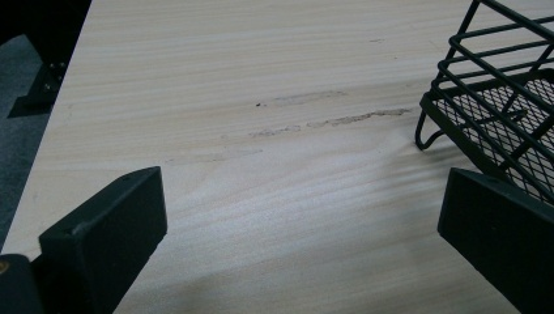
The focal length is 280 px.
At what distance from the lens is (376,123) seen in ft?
0.552

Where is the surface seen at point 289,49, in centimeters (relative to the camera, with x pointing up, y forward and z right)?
(8.3, 21.7, 0.9)

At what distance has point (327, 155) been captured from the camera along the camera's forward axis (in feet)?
0.503

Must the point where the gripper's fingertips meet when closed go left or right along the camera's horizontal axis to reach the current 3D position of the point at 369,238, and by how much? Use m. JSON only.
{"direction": "right", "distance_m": 0.031}

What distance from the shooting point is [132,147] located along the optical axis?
0.507 feet

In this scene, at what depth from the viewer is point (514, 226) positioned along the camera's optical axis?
0.201 ft

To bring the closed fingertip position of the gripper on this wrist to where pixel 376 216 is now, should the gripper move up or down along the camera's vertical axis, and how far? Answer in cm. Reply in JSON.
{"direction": "down", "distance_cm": 2.0}

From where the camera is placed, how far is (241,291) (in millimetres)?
110

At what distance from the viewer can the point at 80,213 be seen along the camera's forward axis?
62mm

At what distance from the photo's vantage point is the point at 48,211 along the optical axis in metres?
0.130

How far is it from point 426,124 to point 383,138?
3.0 centimetres

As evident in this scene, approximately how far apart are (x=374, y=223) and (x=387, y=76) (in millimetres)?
115

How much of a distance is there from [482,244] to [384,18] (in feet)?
0.776

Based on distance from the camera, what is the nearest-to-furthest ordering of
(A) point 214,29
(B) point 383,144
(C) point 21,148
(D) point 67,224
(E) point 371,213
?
(D) point 67,224 → (E) point 371,213 → (B) point 383,144 → (A) point 214,29 → (C) point 21,148

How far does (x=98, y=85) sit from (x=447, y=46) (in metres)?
0.260

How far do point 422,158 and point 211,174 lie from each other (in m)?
0.113

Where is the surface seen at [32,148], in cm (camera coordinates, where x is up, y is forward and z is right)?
(2.8, 89.4, -77.9)

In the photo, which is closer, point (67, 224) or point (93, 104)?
point (67, 224)

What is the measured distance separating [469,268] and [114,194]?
5.24 inches

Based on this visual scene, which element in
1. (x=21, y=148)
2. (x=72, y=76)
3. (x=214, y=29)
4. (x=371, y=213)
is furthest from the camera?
(x=21, y=148)

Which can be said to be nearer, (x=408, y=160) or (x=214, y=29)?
(x=408, y=160)

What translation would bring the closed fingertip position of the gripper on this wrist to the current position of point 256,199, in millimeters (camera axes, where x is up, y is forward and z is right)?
(-13, 22, -19)

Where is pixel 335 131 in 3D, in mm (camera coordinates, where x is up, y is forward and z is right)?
(15, 164, 33)

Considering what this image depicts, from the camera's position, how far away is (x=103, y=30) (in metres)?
0.230

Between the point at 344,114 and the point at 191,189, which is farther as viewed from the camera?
the point at 344,114

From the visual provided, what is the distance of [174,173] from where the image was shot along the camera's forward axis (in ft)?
0.474

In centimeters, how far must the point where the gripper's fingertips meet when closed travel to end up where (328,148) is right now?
4.8
